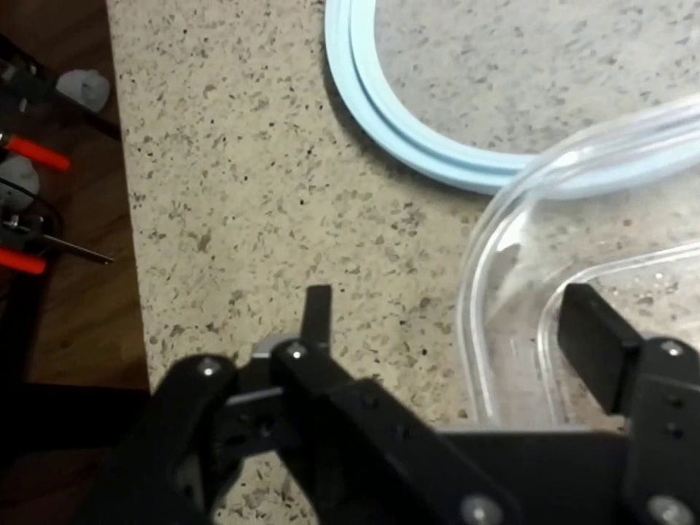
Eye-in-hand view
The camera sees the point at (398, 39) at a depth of 23.2 centimeters.
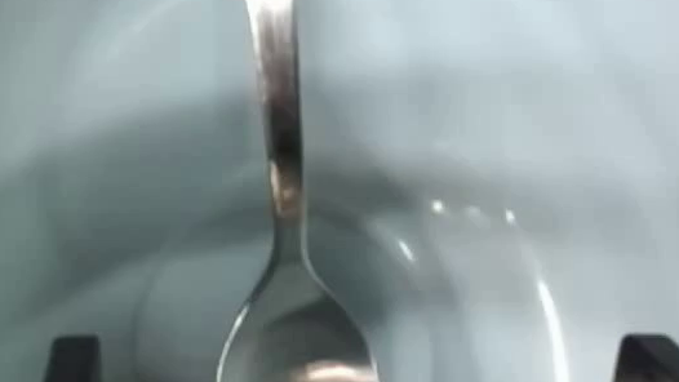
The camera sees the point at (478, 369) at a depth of 23.5 centimeters.
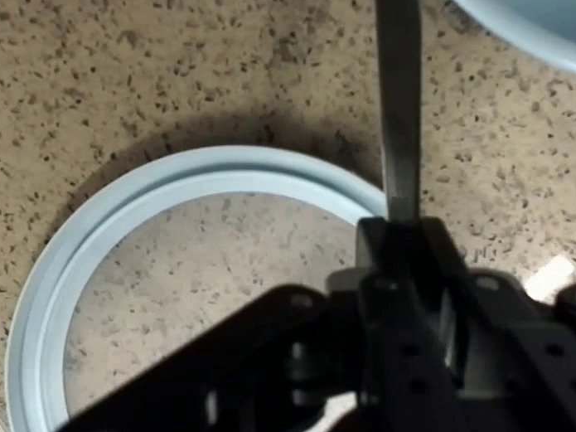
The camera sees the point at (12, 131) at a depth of 25.3 centimeters.
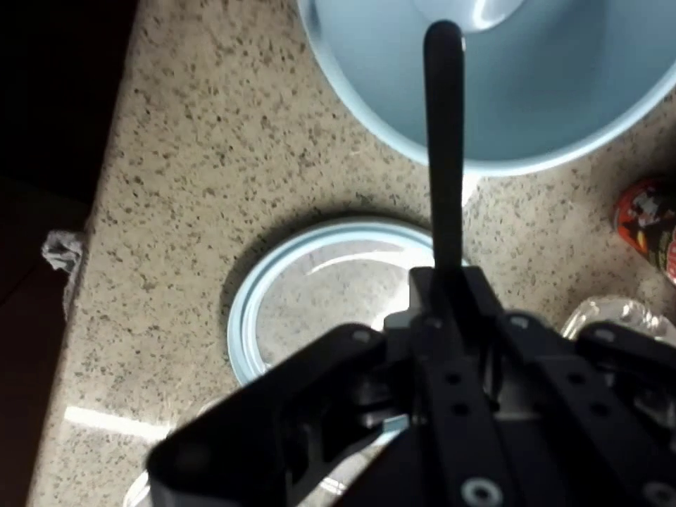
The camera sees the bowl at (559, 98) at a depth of 25.3 centimeters.
